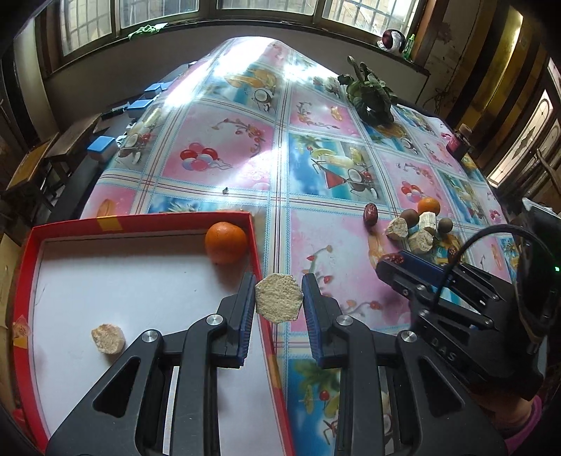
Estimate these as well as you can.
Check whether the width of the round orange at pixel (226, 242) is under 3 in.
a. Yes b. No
a
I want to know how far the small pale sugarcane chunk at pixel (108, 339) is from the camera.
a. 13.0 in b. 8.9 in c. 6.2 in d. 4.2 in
d
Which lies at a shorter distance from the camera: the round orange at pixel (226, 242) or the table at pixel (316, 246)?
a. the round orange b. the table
a
